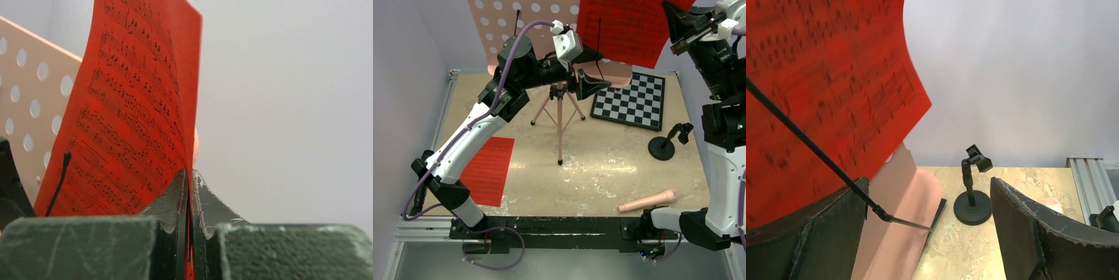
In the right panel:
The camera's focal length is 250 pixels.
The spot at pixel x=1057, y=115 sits 66.2 cm from the camera.
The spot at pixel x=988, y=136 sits 75.9 cm from the camera.
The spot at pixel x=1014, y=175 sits 76.3 cm from the camera.
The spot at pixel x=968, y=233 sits 65.3 cm from the camera.
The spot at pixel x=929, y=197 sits 24.2 cm from the camera.
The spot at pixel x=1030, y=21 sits 52.9 cm from the camera.
